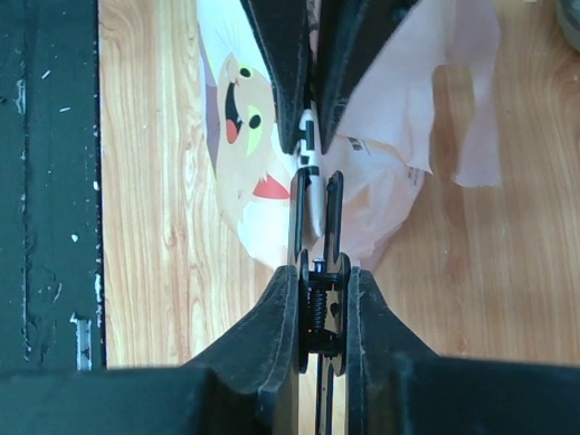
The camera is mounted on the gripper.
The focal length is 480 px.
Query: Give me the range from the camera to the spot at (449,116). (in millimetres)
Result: 335
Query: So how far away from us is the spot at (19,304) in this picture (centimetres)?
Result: 38.6
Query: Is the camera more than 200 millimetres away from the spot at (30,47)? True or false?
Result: true
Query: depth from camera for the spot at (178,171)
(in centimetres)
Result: 37.6
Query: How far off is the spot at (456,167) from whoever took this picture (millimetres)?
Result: 329
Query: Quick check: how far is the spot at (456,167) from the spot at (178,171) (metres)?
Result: 0.207
